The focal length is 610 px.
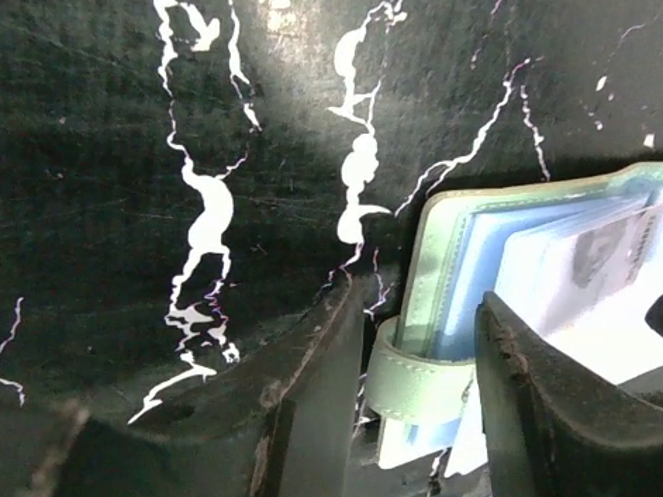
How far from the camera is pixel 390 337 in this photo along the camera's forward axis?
0.548 ft

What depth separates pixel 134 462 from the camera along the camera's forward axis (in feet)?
0.151

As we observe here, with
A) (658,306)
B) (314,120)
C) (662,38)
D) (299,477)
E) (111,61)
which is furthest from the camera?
(658,306)

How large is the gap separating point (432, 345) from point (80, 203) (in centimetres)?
9.5

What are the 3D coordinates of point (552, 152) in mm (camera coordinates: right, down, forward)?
(61, -26, 159)

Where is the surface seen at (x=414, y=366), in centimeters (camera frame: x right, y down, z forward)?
(2.3, 3.2, 16.3)

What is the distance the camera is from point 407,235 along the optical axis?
156 mm

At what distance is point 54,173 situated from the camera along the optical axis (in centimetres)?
11.4

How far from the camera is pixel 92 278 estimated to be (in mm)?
129

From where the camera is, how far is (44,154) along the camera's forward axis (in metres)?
0.112

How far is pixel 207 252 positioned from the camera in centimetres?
13.6

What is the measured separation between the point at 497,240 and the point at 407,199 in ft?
0.091

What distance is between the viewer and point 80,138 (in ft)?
0.368

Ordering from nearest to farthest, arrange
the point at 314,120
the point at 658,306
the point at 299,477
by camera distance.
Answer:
the point at 299,477 < the point at 314,120 < the point at 658,306

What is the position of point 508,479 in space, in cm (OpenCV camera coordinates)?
(2.8, 3.6, 9.4)

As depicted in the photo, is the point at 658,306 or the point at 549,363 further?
the point at 658,306

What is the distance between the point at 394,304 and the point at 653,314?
0.081 meters

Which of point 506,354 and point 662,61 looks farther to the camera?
point 662,61

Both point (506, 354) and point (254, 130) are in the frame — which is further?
point (254, 130)

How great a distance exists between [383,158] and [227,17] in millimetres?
47

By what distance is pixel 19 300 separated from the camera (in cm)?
12.6

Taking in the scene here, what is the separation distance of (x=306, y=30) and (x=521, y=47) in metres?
0.053

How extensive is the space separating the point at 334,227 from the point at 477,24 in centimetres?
5.6
